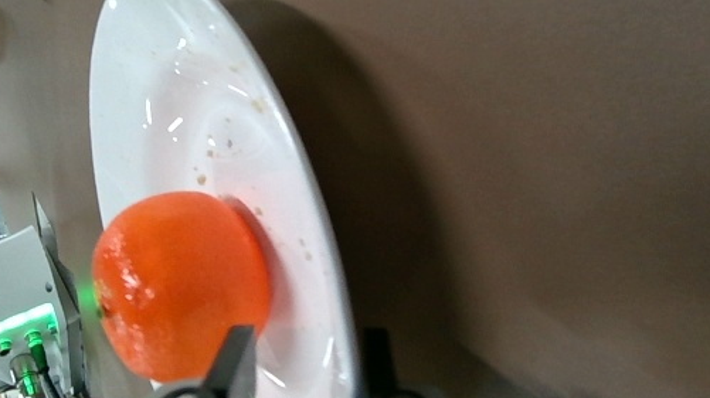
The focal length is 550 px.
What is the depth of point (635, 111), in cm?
10.3
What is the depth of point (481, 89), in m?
0.130
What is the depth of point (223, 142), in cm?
22.4
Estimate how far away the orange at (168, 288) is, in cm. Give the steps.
Actual size ≈ 6.0 cm
Edges: (100, 303), (265, 267)
Size in the image = √((265 - 100)² + (303 - 267)²) = 169 px
Depth = focal length · actual size / size in the image = 550 · 6.0 / 169 = 19.5 cm
